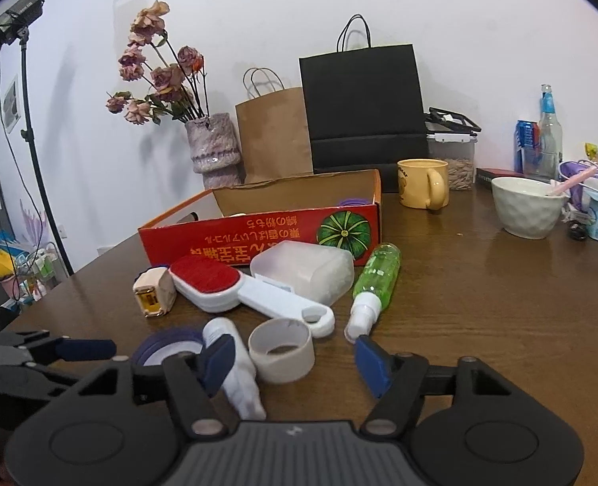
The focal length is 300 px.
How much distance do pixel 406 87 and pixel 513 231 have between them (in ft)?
1.174

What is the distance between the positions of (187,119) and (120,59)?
0.261 meters

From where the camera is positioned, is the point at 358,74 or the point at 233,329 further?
the point at 358,74

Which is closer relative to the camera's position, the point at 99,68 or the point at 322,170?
the point at 322,170

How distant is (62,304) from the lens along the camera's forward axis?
363mm

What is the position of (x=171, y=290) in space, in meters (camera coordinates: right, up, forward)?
(-0.145, -0.051, 0.309)

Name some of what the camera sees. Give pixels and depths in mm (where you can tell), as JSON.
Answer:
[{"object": "frosted plastic case", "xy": [307, 270], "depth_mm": 254}, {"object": "cream charger block", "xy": [154, 294], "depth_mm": 284}, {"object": "red-and-white lint brush", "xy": [223, 286], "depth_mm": 276}, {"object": "white spray bottle", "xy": [235, 365]}, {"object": "green spray bottle", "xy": [376, 278], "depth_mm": 245}, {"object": "white ring", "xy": [281, 355]}]

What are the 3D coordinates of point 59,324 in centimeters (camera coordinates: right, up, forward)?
(-34.1, -10.6, 30.5)

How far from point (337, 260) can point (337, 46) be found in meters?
0.621

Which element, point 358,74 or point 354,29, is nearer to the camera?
point 358,74

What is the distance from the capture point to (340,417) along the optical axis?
15.4 cm

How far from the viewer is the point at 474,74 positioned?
0.532 meters

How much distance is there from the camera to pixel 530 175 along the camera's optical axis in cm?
45.9

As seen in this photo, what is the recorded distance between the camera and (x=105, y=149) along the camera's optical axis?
98.1cm

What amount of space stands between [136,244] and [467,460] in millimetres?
662

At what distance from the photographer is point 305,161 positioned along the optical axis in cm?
68.2

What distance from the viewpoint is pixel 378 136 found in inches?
22.76

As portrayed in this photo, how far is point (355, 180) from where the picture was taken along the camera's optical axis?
505 mm
